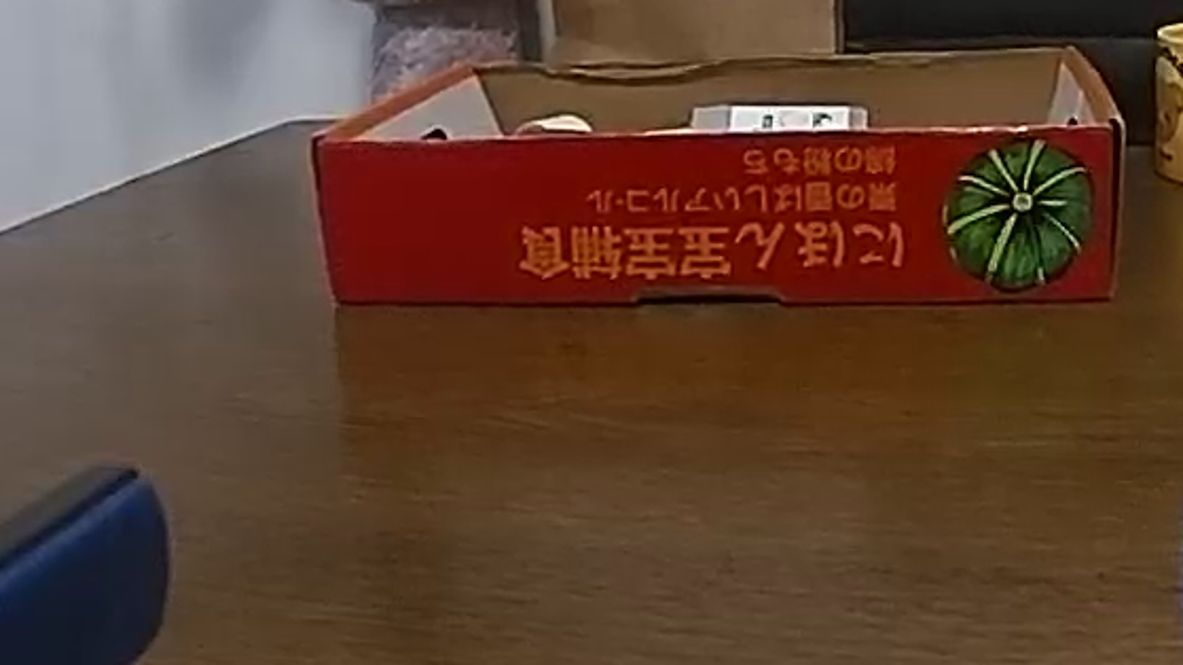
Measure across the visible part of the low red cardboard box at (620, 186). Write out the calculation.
Real size: about 32.5 cm
Edge pixels: (319, 195), (1118, 172)
Size in pixels = sqrt((1118 - 319)^2 + (195 - 172)^2) = 799 px
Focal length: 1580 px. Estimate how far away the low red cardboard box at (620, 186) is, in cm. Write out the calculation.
Depth = focal length * real size / size in pixels = 1580 * 32.5 / 799 = 64.3 cm
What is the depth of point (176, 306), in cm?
66.8
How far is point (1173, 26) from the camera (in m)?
0.900
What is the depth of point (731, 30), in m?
1.010
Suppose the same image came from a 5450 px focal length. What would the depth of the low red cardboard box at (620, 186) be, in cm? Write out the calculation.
Depth = focal length * real size / size in pixels = 5450 * 32.5 / 799 = 221.7 cm
